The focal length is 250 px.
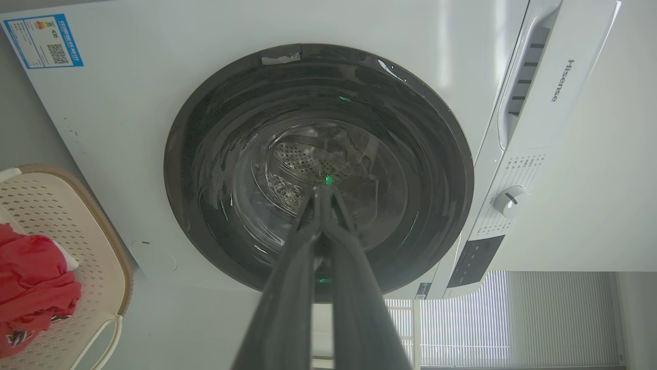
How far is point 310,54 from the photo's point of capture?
304 mm

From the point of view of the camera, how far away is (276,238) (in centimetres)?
52.5

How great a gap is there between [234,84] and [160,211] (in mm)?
347

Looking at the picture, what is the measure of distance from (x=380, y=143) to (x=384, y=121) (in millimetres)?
43

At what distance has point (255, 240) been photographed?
0.506 m

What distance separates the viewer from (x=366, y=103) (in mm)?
343

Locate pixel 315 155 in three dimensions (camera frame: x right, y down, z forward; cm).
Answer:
(-2.2, -4.1, 46.2)

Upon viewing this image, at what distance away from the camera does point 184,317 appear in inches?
32.14

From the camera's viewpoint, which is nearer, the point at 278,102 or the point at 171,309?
the point at 278,102

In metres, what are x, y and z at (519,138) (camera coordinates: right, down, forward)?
(0.304, -0.063, 0.390)

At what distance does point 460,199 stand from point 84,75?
0.620 meters

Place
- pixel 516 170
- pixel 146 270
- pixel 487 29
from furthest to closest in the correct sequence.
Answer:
pixel 146 270 > pixel 516 170 > pixel 487 29

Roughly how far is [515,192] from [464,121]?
18.7 cm

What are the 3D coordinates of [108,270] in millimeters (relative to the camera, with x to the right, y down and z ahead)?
(-390, 165, 432)

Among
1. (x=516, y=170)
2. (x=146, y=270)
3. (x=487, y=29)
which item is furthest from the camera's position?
(x=146, y=270)

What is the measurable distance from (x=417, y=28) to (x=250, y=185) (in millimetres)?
370

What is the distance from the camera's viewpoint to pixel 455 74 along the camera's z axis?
33.4 centimetres

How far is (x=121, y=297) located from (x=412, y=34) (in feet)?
2.069

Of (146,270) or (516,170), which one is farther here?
(146,270)

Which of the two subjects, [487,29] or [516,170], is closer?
[487,29]

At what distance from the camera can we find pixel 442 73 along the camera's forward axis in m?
0.333

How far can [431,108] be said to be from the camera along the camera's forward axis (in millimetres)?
330

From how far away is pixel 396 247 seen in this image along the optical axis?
48.0cm
